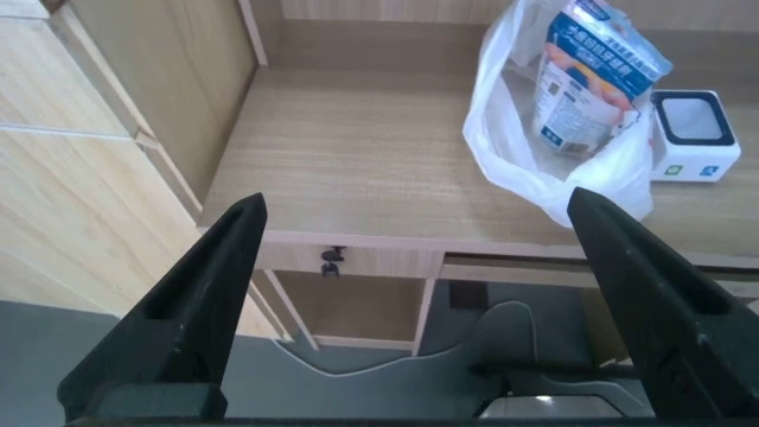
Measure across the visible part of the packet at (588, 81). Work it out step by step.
Real size: about 14.2 cm
Edges: (545, 48), (636, 117)
Size in pixels = sqrt((636 - 545)^2 + (117 - 48)^2) = 114 px
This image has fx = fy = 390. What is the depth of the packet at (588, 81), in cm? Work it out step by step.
Depth = focal length * real size / size in pixels = 390 * 14.2 / 114 = 48.6 cm
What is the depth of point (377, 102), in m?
0.606
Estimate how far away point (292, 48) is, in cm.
68.9
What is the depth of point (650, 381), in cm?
9.1
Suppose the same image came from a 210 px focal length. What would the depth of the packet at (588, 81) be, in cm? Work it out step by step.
Depth = focal length * real size / size in pixels = 210 * 14.2 / 114 = 26.2 cm
